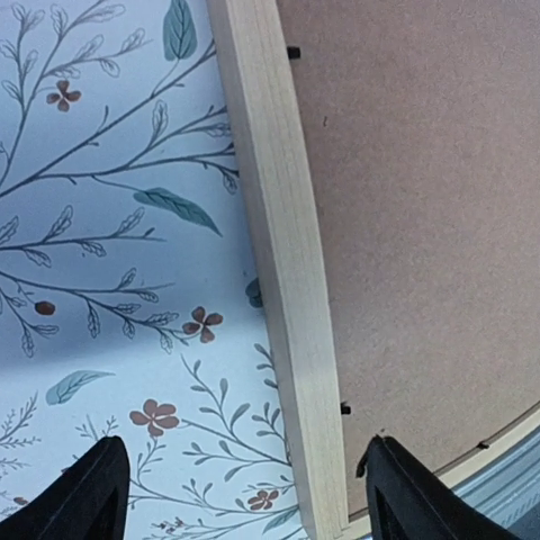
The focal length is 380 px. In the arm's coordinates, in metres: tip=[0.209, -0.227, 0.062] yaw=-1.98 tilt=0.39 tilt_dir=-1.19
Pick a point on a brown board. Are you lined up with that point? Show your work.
Brown board: pixel (456, 115)
Where the gripper would land: (206, 367)
Gap right in the picture ≈ 0.108 m
Gap up in the picture ≈ 0.107 m
Picture right, in the arm's axes = (cos(yaw), sin(yaw)) = (cos(-1.98), sin(-1.98)) = (-0.398, -0.917)
Picture up, in the arm's axes = (-sin(yaw), cos(yaw)) = (0.917, -0.398)
Move = gap right * picture right + gap up * picture up = 0.108 * (-0.398, -0.917) + 0.107 * (0.917, -0.398) = (0.055, -0.142) m
Target = tip + move = (0.209, -0.227) + (0.055, -0.142) = (0.264, -0.369) m
Length of the move = sqrt(0.055^2 + (-0.142)^2) = 0.152 m
Lined up (within 0.02 m)? 0.152 >= 0.02, so no
